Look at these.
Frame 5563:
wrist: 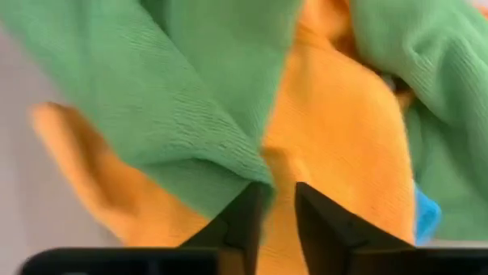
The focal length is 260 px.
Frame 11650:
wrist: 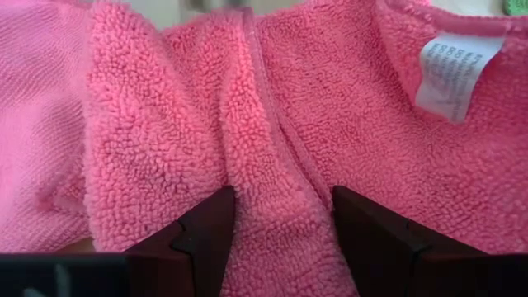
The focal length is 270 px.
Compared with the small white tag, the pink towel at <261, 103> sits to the left in the photo.
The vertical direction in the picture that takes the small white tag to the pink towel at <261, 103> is down.
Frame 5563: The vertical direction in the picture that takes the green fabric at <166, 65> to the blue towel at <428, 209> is down.
